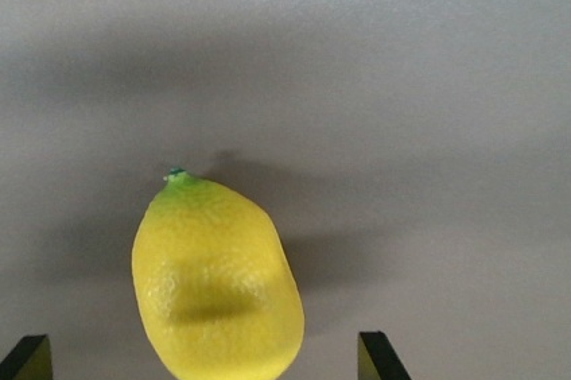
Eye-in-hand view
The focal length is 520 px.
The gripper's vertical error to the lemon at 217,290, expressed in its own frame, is 0.4 in up.
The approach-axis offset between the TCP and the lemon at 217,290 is 0.7 in.
